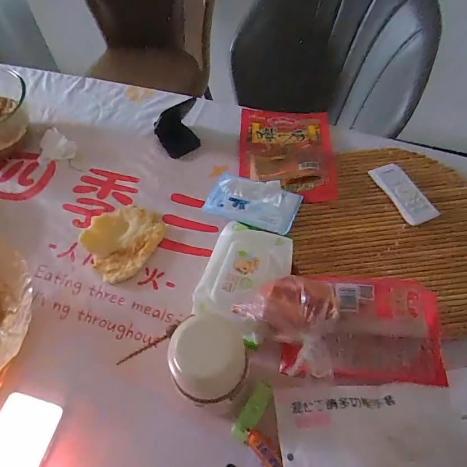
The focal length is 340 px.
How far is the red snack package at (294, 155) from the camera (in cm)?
65.8
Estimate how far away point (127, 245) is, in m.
0.54
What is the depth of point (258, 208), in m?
0.56
